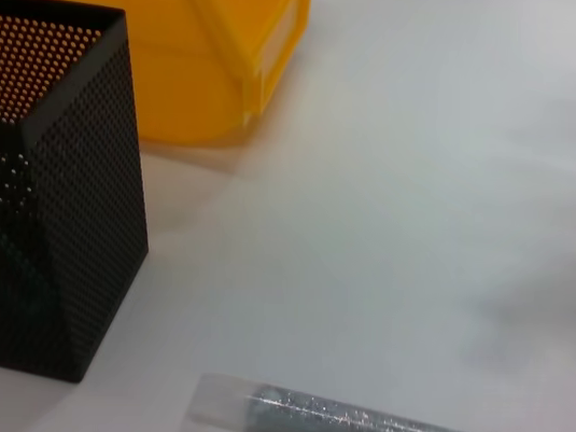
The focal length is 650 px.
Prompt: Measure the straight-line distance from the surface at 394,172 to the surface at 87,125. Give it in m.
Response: 0.184 meters

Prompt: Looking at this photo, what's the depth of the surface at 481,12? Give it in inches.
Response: 19.7 inches

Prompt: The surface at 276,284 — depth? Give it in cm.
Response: 27.4 centimeters

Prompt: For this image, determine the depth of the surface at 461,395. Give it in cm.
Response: 24.1 centimeters

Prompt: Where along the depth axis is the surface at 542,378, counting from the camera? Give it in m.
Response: 0.249 meters

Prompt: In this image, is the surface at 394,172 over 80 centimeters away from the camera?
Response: no

